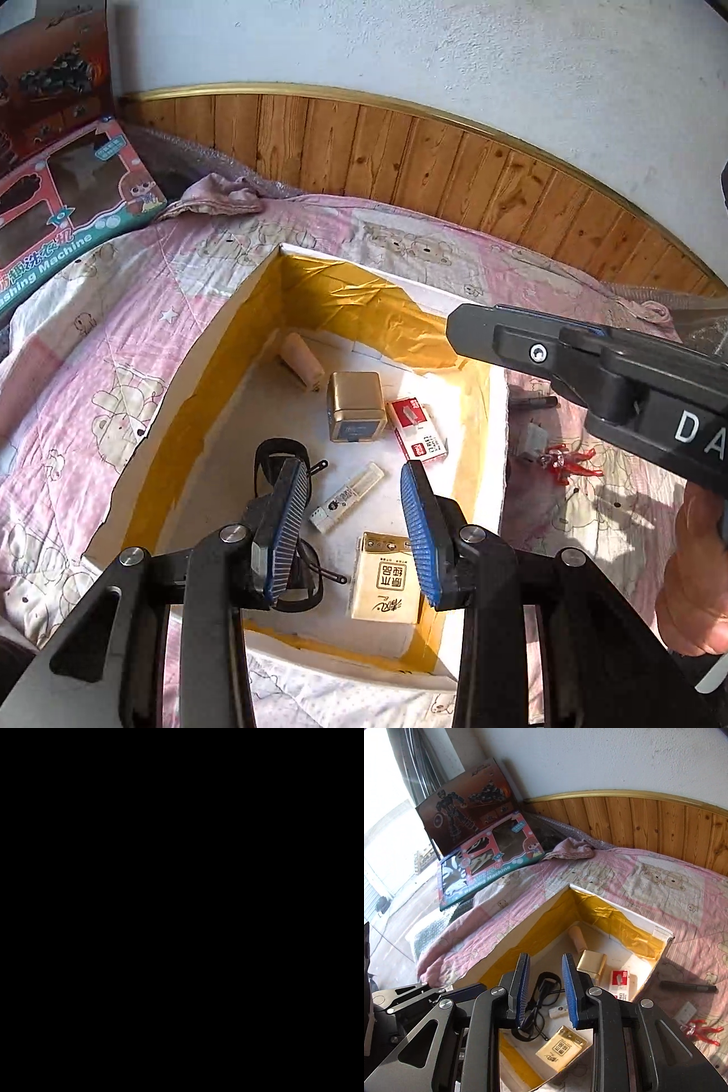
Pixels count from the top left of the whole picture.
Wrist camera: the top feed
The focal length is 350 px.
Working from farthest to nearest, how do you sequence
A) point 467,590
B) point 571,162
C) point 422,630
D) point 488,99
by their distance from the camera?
1. point 571,162
2. point 488,99
3. point 422,630
4. point 467,590

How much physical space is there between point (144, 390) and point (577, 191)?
0.775m

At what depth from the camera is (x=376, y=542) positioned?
0.248 meters

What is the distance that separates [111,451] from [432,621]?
1.060 feet

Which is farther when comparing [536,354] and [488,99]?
[488,99]

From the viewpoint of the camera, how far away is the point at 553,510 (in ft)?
1.032

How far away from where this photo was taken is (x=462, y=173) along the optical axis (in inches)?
21.64

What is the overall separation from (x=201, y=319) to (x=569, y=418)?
0.493 meters

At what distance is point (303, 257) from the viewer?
31.0 cm

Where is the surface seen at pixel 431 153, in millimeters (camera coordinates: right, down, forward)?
(124, -379, 530)

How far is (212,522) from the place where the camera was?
251mm

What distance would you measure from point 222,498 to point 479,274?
0.522m

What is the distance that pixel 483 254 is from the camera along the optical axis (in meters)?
0.611

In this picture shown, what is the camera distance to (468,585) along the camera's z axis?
0.063 m

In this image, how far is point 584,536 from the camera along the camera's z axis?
298 millimetres

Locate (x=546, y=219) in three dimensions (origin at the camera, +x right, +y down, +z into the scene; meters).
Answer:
(0.369, -0.296, 0.581)

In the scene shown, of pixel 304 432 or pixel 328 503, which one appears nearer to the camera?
pixel 328 503
